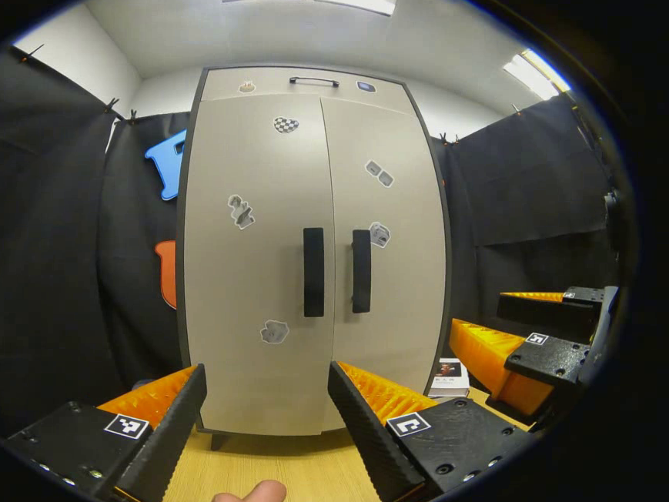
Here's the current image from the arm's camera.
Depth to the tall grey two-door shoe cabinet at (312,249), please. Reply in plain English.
The camera is separated from the tall grey two-door shoe cabinet at (312,249) by 39.2 cm.

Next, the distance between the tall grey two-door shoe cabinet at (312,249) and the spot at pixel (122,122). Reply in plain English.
As the crow flies, the tall grey two-door shoe cabinet at (312,249) to the spot at pixel (122,122) is 164.4 cm.

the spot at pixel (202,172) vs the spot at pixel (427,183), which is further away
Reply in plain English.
From the camera's viewpoint, the farther of the spot at pixel (202,172) and the spot at pixel (427,183) is the spot at pixel (427,183).

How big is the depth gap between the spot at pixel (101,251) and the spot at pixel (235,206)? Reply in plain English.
The spot at pixel (101,251) is more remote from the camera than the spot at pixel (235,206) by 42.8 cm.

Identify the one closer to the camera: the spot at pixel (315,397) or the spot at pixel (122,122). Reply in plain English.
Depth-wise, of the spot at pixel (315,397) and the spot at pixel (122,122), the nearer is the spot at pixel (315,397).

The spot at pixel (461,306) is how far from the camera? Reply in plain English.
In camera coordinates, the spot at pixel (461,306) has a depth of 148.5 cm.

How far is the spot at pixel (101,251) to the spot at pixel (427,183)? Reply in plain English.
The spot at pixel (427,183) lies at a distance from the spot at pixel (101,251) of about 140.4 cm.

